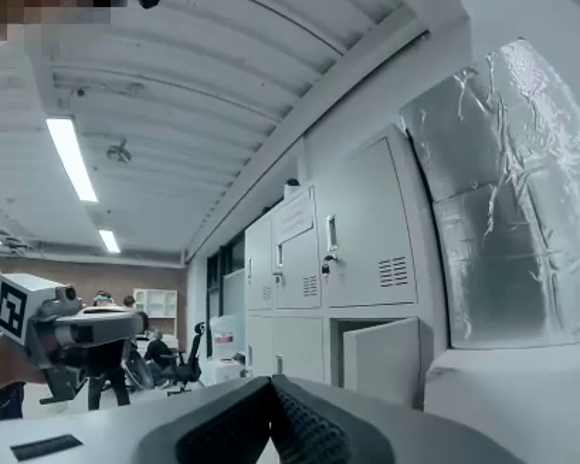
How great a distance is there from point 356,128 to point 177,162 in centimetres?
178.5

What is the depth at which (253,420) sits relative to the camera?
0.07 metres

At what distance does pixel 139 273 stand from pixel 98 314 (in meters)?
5.16

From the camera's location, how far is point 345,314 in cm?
54.2

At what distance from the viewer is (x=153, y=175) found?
2.22 meters

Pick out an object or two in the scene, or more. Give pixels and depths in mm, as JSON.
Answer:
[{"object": "open door", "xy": [386, 356], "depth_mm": 271}]

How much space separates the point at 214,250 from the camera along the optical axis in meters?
4.08

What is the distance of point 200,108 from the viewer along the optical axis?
157.0 cm

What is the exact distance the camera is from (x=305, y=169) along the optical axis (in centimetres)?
159.3

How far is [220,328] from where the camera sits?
1.97m

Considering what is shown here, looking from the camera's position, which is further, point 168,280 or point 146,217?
point 168,280

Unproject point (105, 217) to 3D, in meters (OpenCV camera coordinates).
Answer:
(-2.979, -0.352, 2.850)

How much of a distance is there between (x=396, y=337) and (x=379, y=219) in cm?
29.6

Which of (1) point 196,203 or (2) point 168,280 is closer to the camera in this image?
(1) point 196,203

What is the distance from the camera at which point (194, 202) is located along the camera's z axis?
2.90 meters

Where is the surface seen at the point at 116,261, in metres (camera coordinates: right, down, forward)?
(-3.801, 0.522, 3.876)

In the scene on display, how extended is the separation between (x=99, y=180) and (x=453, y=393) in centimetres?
325.3

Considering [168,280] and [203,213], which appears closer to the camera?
[203,213]
